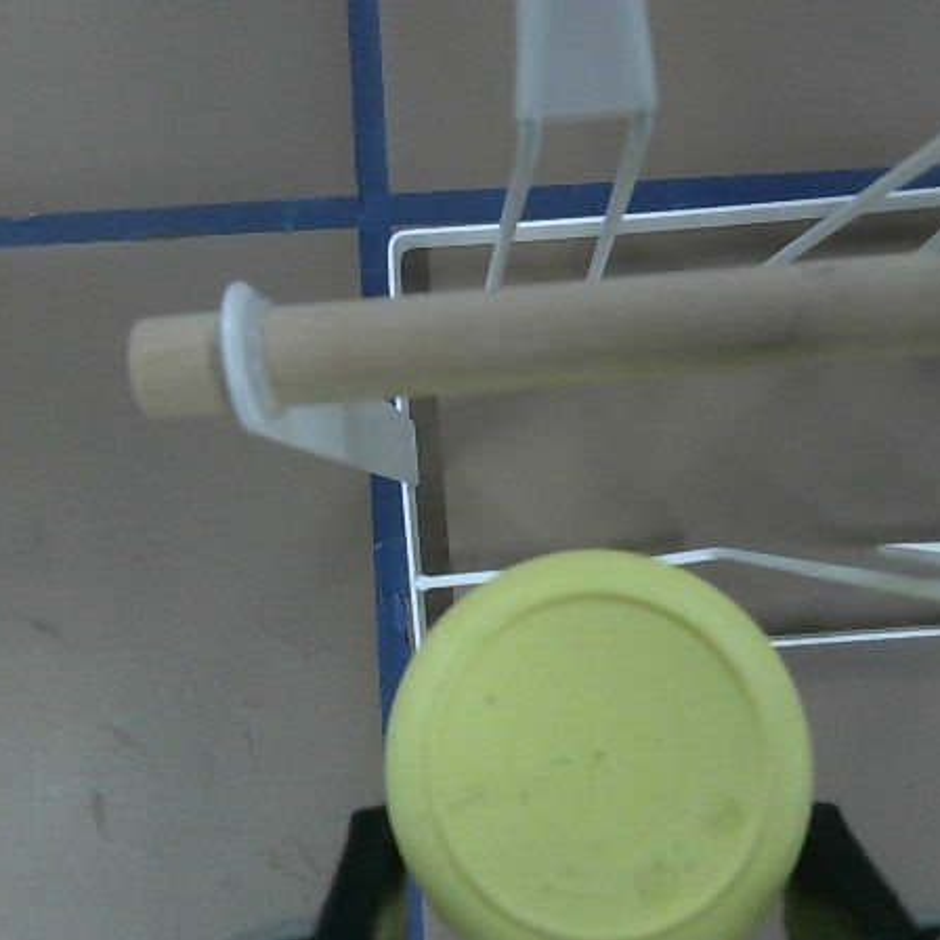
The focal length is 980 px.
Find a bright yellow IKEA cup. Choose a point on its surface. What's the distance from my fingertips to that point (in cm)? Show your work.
Where the fingertips would meet: at (592, 855), depth ≈ 16.0 cm
Bright yellow IKEA cup: at (596, 739), depth ≈ 13.8 cm
Ahead = object depth - fingertip depth = 13.8 - 16.0 = -2.2 cm
Right of the fingertips ≈ -0.1 cm
Down from the fingertips ≈ -2.4 cm
Straight-line distance = √(ahead² + right² + down²) = √((-2.2)² + (-0.1)² + (-2.4)²) = 3.3 cm
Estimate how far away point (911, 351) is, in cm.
12.6
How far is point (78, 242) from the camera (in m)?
0.305
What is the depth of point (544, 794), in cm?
13.6
